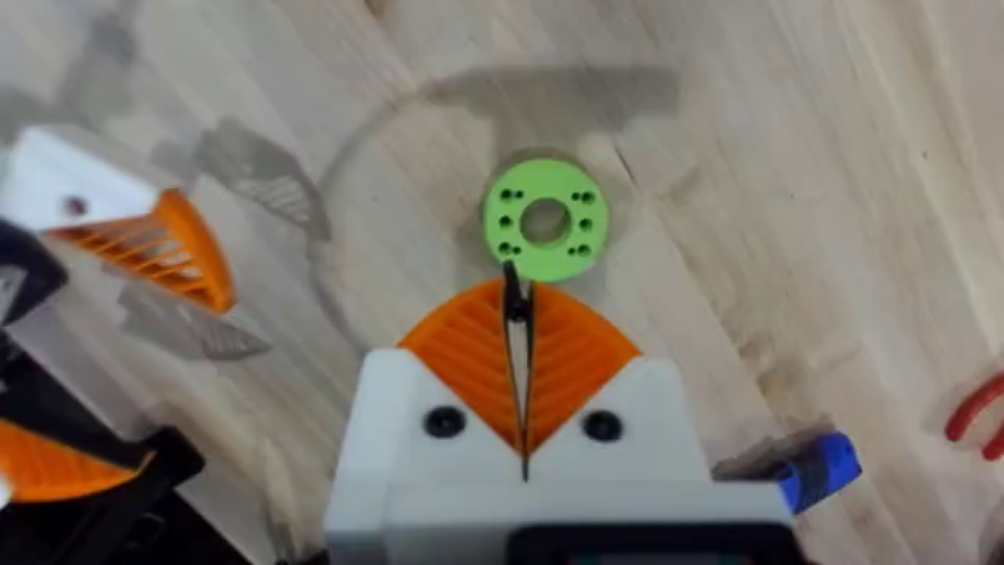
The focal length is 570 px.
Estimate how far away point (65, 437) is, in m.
0.27
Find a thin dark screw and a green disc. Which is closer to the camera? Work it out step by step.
Thin dark screw: pixel (513, 303), depth ≈ 18.6 cm
Green disc: pixel (545, 222), depth ≈ 42.6 cm
Compare the depths: 18.6 < 42.6
Answer: thin dark screw
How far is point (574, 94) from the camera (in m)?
0.40
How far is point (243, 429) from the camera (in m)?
0.46
